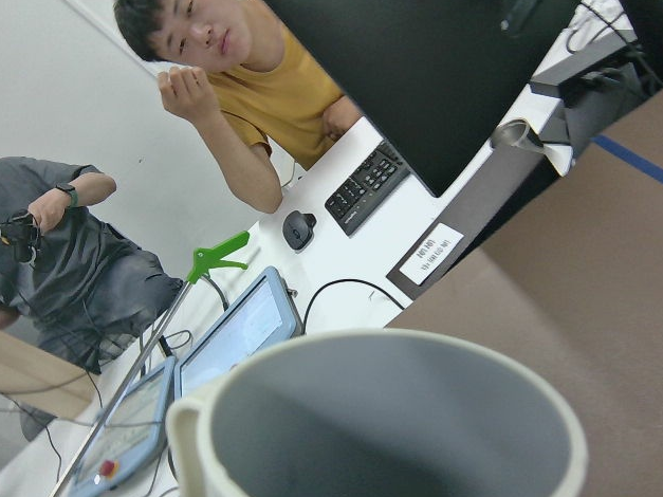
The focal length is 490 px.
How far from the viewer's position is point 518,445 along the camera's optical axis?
133 mm

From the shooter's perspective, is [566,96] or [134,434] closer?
[566,96]

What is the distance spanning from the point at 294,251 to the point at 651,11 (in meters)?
0.678

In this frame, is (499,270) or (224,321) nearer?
(499,270)

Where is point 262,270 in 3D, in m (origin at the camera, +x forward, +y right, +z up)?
(1.030, -0.145, -0.046)

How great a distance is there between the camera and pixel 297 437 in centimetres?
14.9

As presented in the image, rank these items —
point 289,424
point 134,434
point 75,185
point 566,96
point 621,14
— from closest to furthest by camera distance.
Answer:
point 289,424 < point 566,96 < point 621,14 < point 134,434 < point 75,185

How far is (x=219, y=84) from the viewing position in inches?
43.36

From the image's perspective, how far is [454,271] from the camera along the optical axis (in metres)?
0.499

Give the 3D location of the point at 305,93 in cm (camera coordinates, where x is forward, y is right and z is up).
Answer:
(112.8, -6.1, 35.8)

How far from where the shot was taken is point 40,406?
4.063 ft

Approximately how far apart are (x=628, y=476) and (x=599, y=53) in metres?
0.510

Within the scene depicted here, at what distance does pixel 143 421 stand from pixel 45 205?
2.439ft

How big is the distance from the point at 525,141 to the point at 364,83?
0.285 metres

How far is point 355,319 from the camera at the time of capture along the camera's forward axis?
2.396 feet

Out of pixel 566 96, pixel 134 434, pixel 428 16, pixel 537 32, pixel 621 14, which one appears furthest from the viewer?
pixel 134 434

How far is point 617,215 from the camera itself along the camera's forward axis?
0.406 m

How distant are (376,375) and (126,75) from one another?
2.254 metres

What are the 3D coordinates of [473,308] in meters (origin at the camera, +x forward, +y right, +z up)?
(0.456, 0.132, -0.056)

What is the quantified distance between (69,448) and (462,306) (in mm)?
1147

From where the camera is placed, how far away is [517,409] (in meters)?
0.133

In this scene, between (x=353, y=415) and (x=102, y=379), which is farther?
(x=102, y=379)

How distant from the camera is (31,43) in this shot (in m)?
1.926
